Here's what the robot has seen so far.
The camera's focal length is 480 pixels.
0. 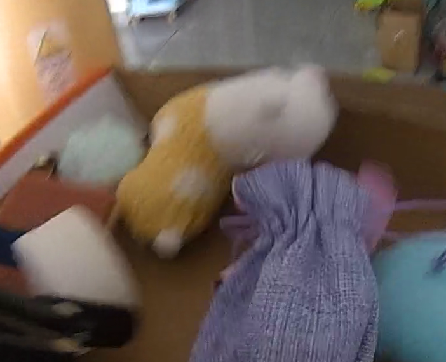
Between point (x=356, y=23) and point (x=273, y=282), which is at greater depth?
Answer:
point (x=356, y=23)
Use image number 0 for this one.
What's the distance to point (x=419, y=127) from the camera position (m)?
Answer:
about 0.253 m
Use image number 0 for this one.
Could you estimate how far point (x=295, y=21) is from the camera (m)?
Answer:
about 2.500 m
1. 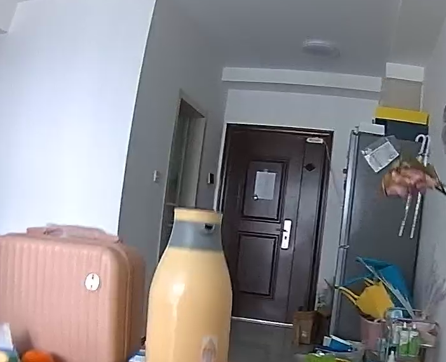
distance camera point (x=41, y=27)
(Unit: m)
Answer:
about 3.446 m
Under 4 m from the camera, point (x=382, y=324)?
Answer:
yes
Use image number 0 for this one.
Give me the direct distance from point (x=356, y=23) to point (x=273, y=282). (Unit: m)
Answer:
about 2.492 m
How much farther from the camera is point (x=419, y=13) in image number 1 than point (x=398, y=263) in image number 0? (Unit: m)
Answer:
2.684 m
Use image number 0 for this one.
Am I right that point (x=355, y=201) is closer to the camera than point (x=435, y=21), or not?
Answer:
yes
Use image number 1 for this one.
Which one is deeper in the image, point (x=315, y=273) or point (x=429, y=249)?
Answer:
point (x=315, y=273)
